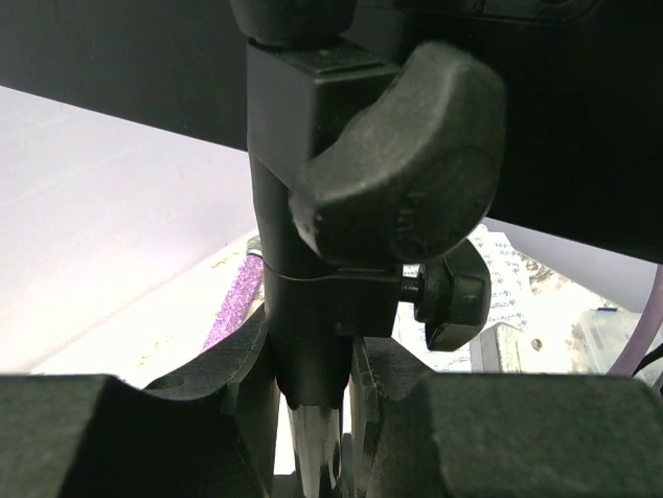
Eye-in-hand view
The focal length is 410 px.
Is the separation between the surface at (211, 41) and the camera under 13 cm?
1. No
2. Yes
2
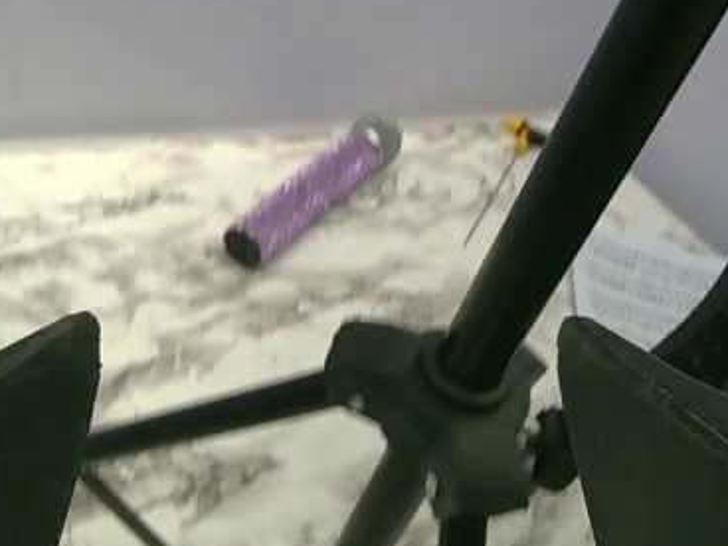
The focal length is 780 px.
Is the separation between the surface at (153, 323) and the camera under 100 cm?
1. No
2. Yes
2
